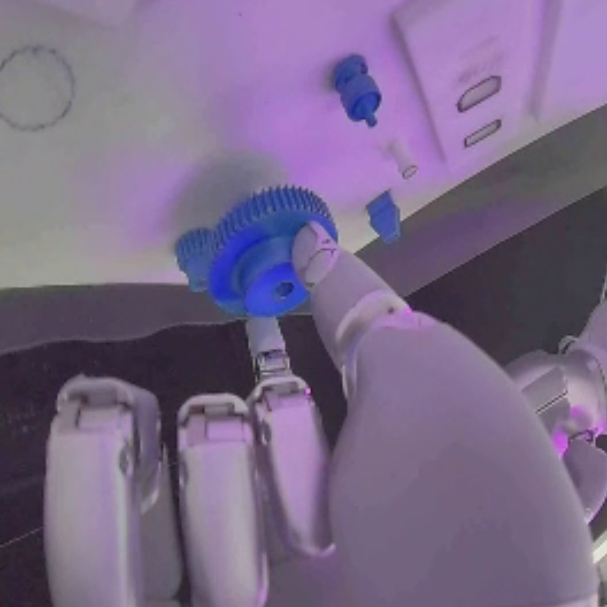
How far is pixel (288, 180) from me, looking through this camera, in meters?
0.159m, roughly.
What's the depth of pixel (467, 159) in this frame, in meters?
0.185m, roughly.
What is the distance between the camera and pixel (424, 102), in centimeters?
13.5cm from the camera.
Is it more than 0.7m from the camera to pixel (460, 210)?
no
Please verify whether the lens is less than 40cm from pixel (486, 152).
yes
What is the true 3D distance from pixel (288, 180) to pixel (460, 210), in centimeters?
approx 22.1cm
